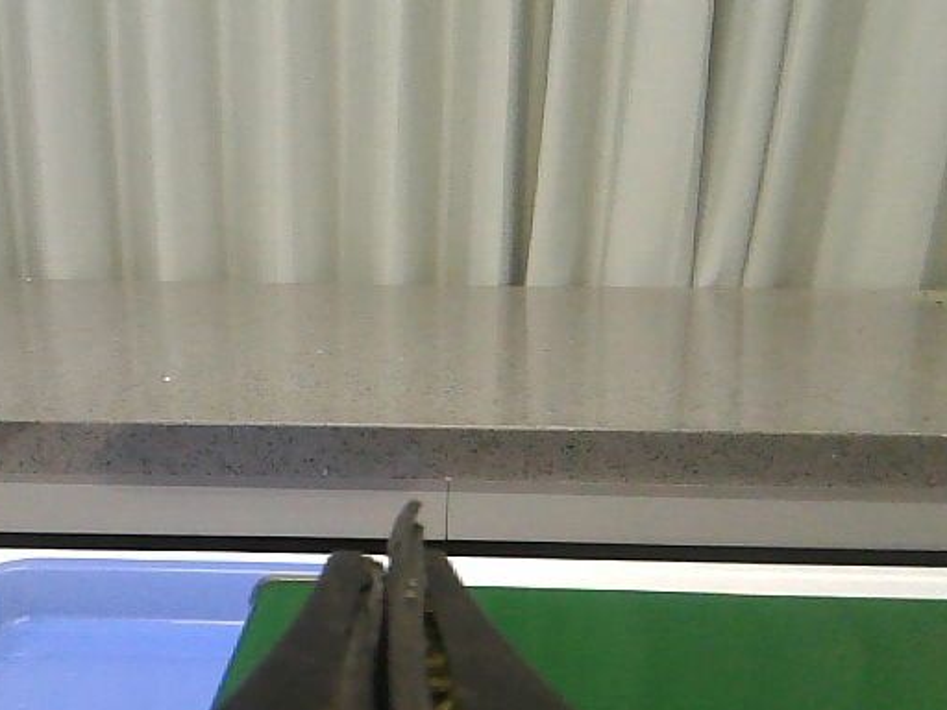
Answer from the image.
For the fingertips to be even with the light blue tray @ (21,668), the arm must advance 0.301 meters.
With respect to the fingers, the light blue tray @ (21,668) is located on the left.
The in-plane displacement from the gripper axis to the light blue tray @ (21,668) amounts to 0.185 meters to the left and 0.220 meters down.
